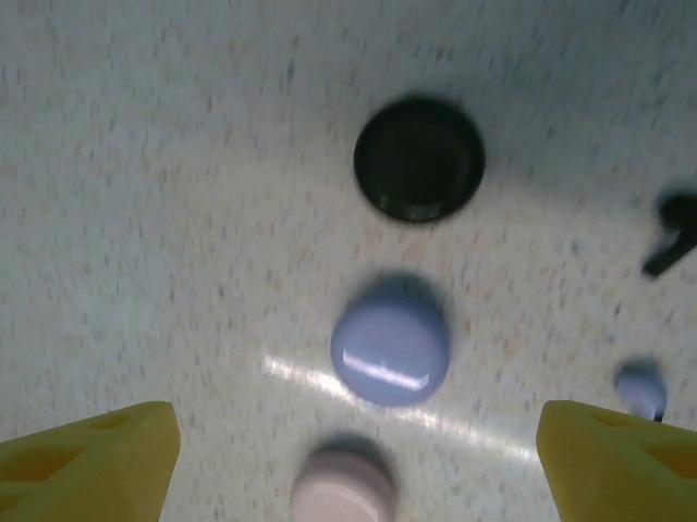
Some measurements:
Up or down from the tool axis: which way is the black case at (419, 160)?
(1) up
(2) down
1
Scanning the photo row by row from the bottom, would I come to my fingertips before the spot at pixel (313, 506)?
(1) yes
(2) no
2
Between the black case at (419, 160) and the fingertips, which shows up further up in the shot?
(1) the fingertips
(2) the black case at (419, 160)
2
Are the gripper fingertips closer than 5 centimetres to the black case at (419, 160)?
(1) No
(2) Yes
1
